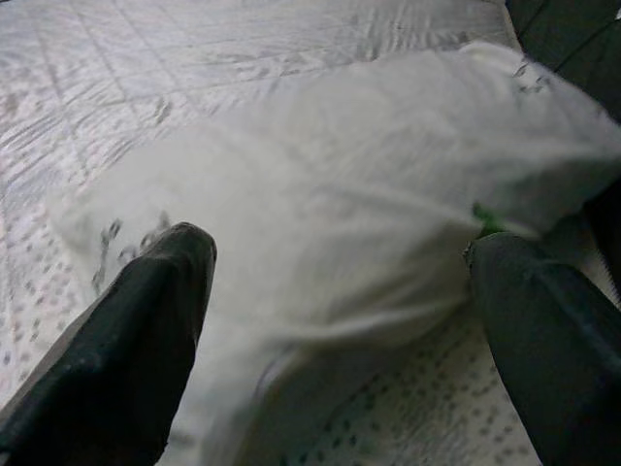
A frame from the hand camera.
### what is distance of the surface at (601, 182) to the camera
roughly 46.0 cm

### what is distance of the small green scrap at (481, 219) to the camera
roughly 34.4 cm

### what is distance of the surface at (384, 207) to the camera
roughly 31.6 cm

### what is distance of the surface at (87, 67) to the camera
roughly 75.9 cm

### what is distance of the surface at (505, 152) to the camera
roughly 37.4 cm

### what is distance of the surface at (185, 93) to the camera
roughly 71.2 cm

